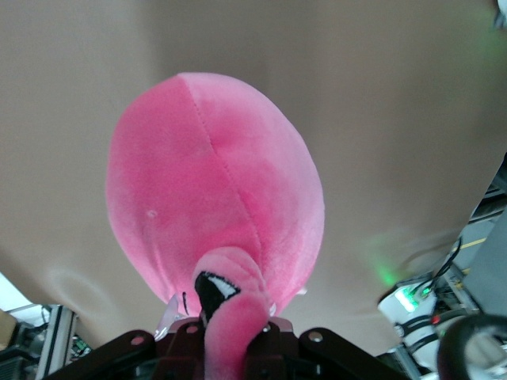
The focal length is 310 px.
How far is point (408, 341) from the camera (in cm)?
103.0
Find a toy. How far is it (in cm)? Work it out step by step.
Pixel: (214, 190)
Edges: (146, 91), (285, 306)
Apparent size = sqrt((285 - 146)^2 + (306 - 91)^2) = 256 px
Actual size ≈ 14.4 cm
Depth = focal length * actual size / apparent size = 310 * 14.4 / 256 = 17.4 cm
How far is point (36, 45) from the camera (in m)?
0.379
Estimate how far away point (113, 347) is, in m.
0.105
